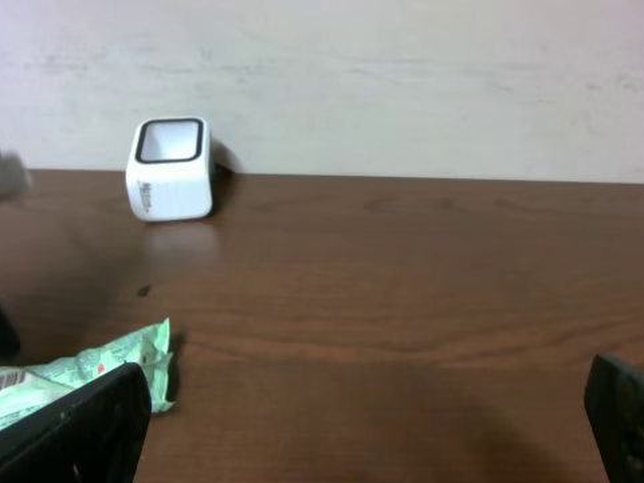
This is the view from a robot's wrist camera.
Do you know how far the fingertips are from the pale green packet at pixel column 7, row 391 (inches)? 10.8 in.
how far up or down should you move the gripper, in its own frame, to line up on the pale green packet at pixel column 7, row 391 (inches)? 4.7 in down.
